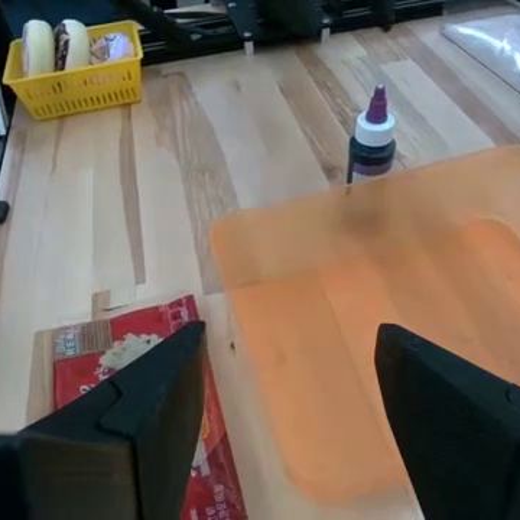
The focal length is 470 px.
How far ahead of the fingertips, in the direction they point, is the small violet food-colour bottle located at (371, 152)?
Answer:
That'd be 257 millimeters.
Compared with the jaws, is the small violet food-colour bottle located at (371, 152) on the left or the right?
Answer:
I'm going with right.
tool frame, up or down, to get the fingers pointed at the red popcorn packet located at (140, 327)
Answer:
It's down.
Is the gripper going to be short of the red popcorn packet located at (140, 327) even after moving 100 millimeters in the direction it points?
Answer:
Yes.
